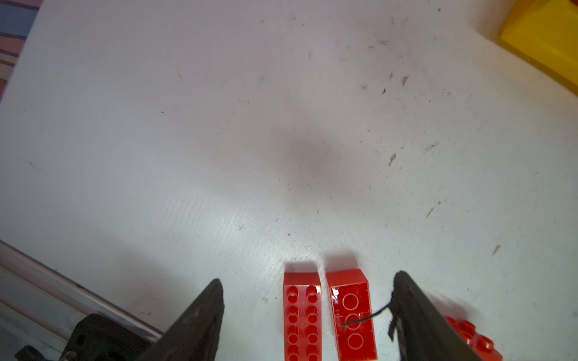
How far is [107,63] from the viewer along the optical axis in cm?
17.6

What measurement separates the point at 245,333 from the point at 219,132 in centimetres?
17.5

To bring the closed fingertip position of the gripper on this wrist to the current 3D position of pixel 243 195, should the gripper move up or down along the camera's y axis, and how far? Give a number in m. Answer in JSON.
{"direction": "up", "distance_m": 0.035}

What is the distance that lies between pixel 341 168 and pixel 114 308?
24.2 cm

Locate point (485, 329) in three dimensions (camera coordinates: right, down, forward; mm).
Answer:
(180, 133, 187)

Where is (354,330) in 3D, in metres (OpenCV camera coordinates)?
(0.052, 0.118, 0.166)

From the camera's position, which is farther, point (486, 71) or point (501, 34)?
point (486, 71)

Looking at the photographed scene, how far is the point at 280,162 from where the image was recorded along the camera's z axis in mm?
180

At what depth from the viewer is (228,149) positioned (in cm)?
17.9

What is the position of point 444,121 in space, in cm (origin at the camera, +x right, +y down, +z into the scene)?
(13.4, -4.6, 17.7)

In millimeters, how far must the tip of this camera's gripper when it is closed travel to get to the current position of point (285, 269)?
96

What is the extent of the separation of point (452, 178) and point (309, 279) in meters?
0.151

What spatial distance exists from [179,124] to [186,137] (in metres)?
0.013

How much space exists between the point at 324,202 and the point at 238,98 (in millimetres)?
114

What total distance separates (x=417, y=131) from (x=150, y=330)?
0.975 ft

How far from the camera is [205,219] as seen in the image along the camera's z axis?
0.601 feet

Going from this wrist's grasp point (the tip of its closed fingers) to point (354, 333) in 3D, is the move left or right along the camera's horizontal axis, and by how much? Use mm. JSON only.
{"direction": "right", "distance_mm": 53}

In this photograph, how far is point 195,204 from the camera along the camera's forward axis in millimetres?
182

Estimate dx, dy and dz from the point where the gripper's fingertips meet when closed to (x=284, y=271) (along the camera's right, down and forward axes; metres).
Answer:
(-0.006, 0.030, 0.091)

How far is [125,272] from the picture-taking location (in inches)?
7.34

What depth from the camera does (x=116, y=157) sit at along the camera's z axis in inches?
7.11

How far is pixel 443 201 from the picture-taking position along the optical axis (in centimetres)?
18.1

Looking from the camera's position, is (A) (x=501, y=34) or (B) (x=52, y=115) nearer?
(A) (x=501, y=34)

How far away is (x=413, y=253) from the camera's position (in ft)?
0.602
